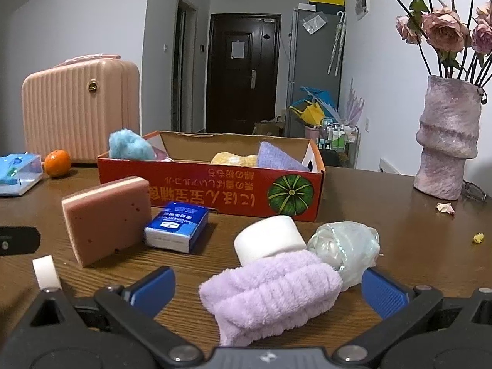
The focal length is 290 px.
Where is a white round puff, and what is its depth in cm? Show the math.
Location: (268, 239)
Endpoints: (234, 247), (298, 230)
Size in the image = √((298 − 234)² + (247 − 230)²) = 66 px
Actual size ≈ 5.6 cm
Distance = focal length × actual size / size in the image = 290 × 5.6 / 66 = 24.6 cm
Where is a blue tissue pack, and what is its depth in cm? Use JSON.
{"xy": [178, 226], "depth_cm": 29.4}
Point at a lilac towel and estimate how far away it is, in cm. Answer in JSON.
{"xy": [272, 295], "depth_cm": 18.7}
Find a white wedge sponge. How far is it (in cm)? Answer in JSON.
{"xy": [46, 272], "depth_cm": 18.6}
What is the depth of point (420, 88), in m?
1.012
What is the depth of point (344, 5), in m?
2.505
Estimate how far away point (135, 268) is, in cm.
26.0
